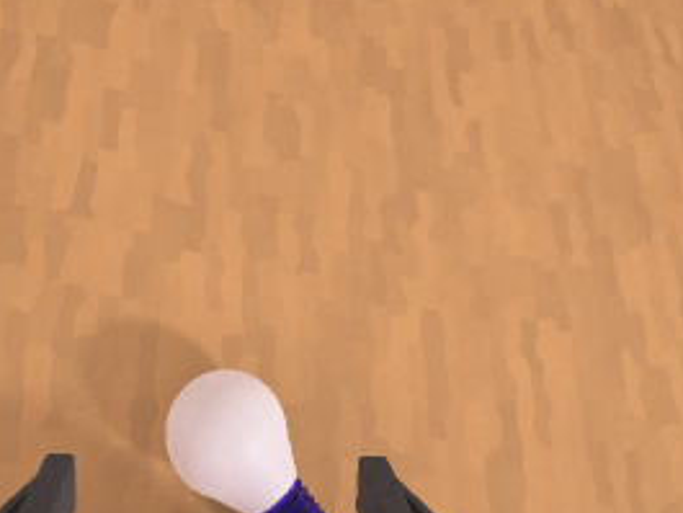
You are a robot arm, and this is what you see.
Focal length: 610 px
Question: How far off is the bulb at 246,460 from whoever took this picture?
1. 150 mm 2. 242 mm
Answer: 2

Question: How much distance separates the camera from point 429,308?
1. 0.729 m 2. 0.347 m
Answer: 2

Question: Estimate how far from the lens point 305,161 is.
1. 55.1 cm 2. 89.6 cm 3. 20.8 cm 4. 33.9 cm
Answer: 4

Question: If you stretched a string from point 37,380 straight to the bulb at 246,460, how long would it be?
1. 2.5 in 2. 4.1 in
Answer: 2

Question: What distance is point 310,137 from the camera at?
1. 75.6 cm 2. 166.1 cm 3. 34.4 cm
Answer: 3

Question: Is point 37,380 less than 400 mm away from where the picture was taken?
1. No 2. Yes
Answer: 2

